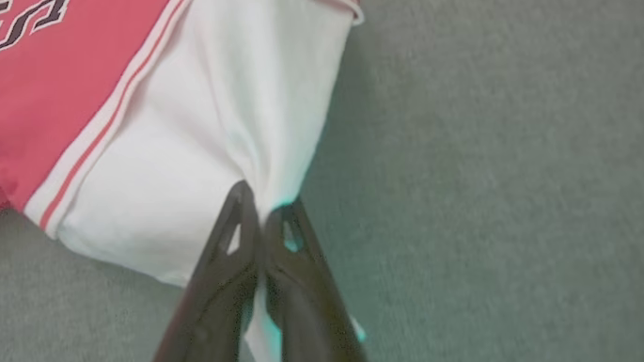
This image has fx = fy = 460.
Where along the depth axis is the point at (524, 146), counting from the camera?
(A) 11.7 cm
(B) 18.2 cm
Answer: (B)
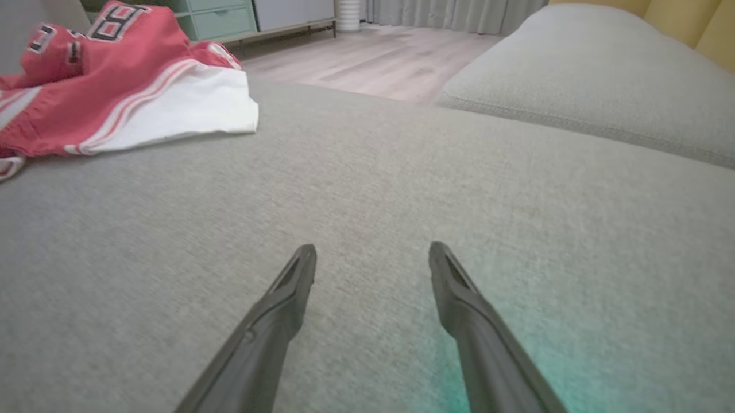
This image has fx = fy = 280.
Where along the depth axis is the point at (521, 38), counting from the camera?
(A) 19.6 cm
(B) 37.6 cm
(C) 138.0 cm
(D) 72.0 cm
Answer: (D)
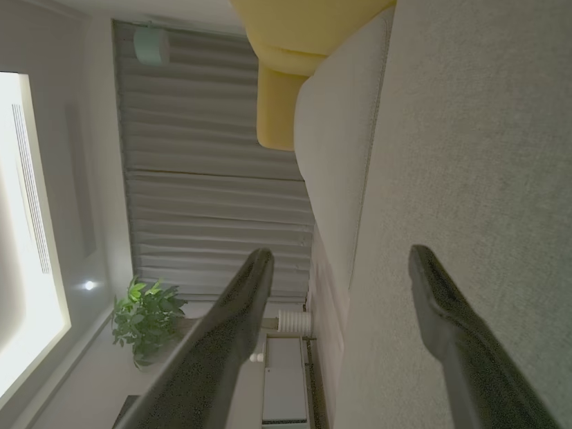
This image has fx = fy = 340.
Where along the depth axis is the point at (28, 296), counting from the camera?
(A) 270.3 cm
(B) 437.5 cm
Answer: (A)
